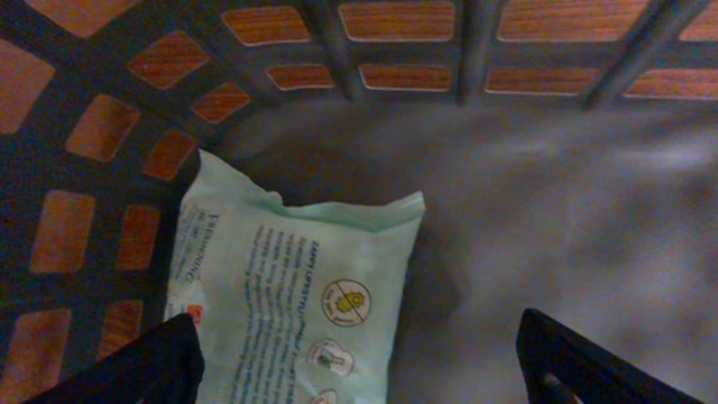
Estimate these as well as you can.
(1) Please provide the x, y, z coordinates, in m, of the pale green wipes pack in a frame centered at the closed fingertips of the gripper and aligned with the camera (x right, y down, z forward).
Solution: -0.018, -0.008, 0.005
